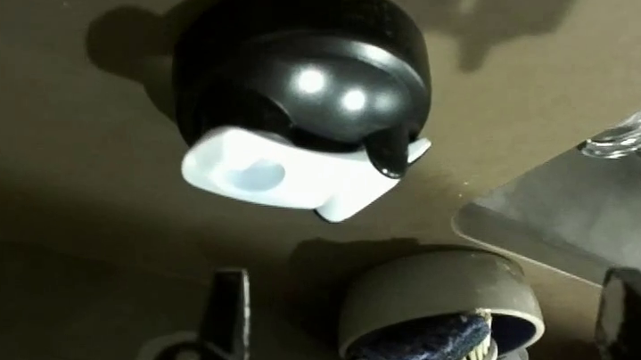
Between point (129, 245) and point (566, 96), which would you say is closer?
point (566, 96)

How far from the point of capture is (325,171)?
0.727ft

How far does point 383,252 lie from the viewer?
1.296ft

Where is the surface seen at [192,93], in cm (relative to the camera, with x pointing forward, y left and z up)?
(21.3, 4.2, 2.8)

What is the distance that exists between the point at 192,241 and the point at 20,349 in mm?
105

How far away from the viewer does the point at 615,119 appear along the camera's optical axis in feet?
0.955

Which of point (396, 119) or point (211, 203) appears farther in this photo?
point (211, 203)

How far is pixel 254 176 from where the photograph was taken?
8.54 inches

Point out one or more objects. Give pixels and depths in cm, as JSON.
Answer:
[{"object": "sink", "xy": [559, 205], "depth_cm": 49.6}, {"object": "scrubber", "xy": [442, 290], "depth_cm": 37.8}]

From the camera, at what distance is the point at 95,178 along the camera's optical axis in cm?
30.2

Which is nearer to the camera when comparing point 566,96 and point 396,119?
point 396,119

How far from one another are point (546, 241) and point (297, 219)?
0.661 ft

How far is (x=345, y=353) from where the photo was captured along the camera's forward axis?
1.360 ft

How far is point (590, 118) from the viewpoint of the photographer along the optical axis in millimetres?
289

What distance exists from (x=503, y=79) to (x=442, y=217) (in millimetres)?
117

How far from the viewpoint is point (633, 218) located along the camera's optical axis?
1.967 feet

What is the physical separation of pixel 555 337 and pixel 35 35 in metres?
0.515

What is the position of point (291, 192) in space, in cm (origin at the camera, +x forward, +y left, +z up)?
(22.7, 1.0, -0.5)
